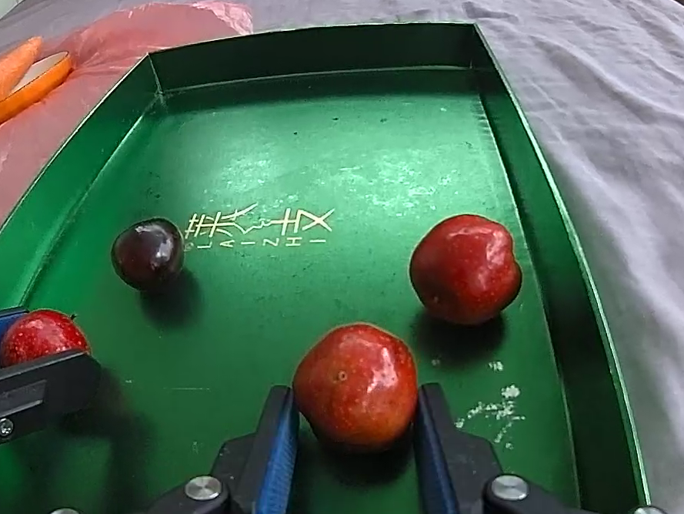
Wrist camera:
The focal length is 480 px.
(1) If you swept your gaze across the photo from one side edge to the other, which edge, right or left, should you start from to reach the red apple located at 41,334 as early as possible?
Solution: left
(2) After turning this image 90 degrees to the right, is the red apple located at 41,334 in the top or bottom half?
Solution: top
(3) If the camera had to face the red fruit located at 465,271 squarely, which way would it rotate, left or right?
Solution: right
